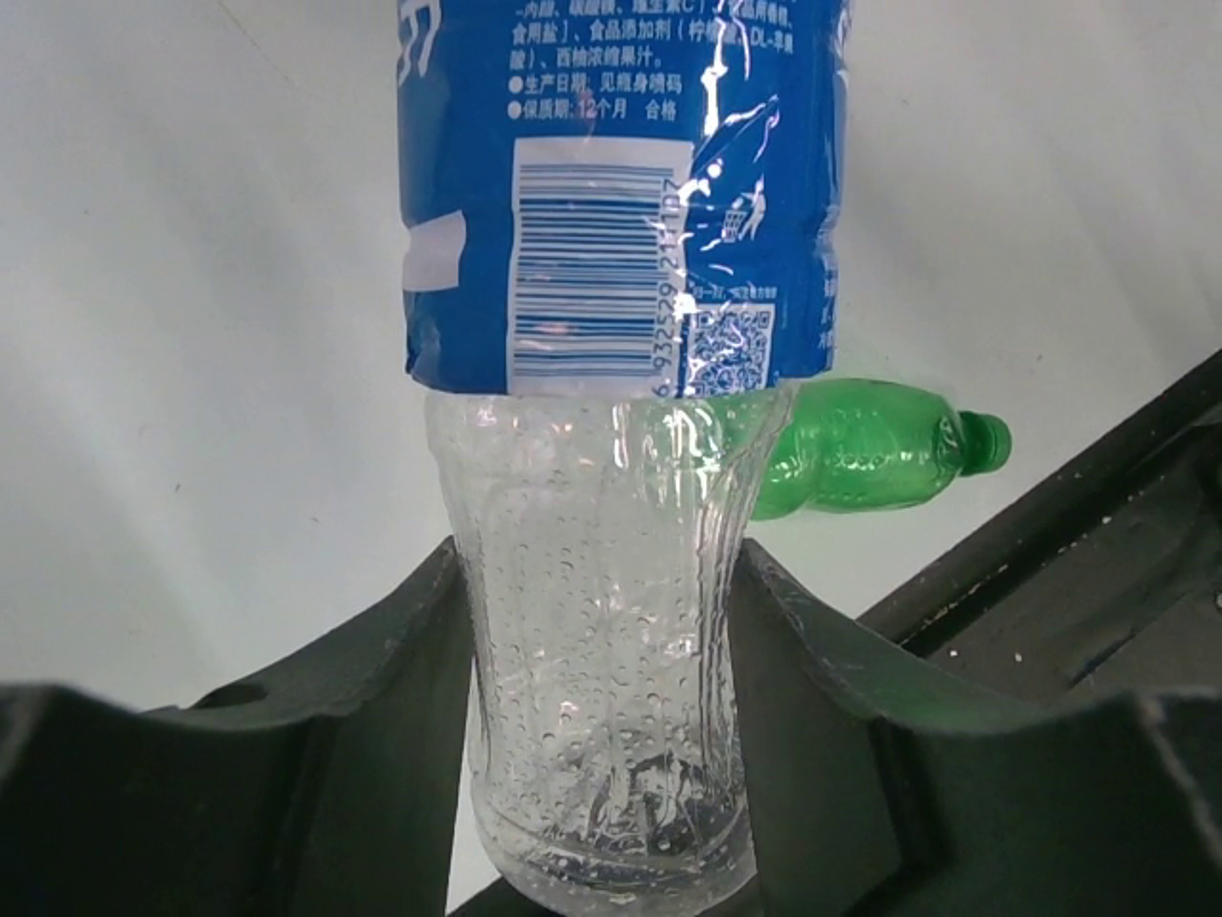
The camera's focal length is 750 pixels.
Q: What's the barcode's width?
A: 0.9 in
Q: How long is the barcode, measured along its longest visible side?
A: 1.2 in
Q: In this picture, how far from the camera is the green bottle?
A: 12.2 in
